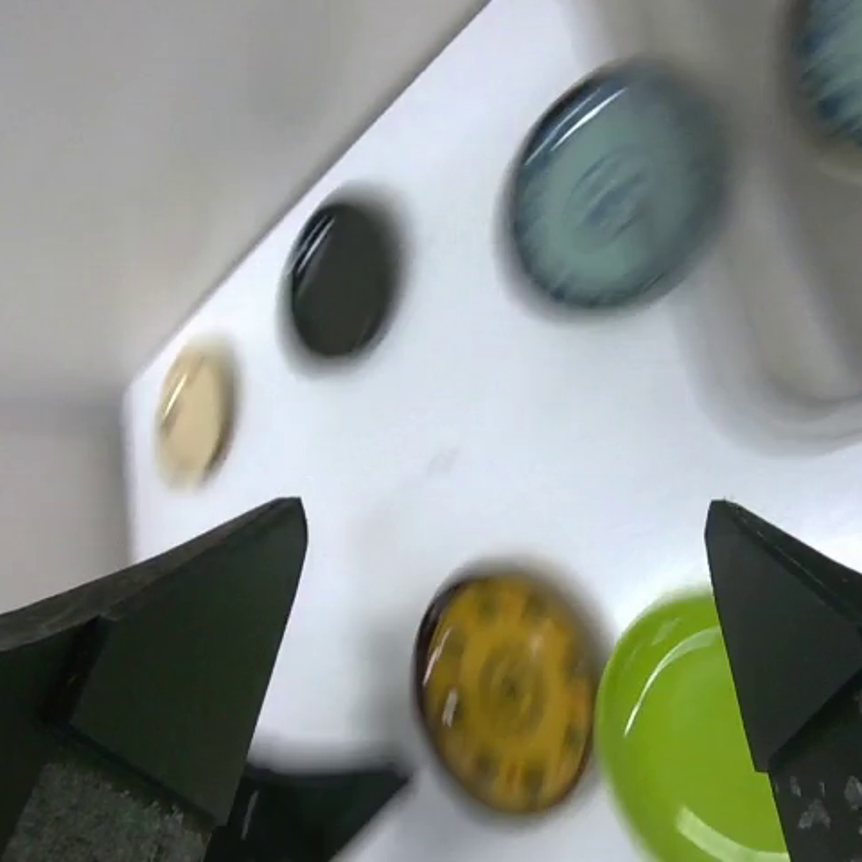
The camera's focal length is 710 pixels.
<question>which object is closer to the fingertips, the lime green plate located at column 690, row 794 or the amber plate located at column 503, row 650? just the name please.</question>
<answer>the lime green plate</answer>
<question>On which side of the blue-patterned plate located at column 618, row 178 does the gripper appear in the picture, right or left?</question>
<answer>left</answer>
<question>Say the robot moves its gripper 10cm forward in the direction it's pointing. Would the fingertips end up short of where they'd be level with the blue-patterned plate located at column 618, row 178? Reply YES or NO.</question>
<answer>YES</answer>
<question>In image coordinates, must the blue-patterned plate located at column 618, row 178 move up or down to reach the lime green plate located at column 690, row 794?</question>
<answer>down</answer>
